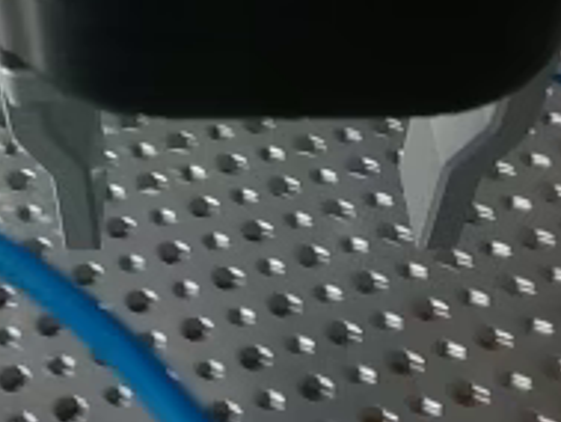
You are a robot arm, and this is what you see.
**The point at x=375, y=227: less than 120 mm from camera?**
no

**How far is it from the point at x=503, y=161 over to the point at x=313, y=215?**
69 mm

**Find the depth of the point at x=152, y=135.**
312 mm

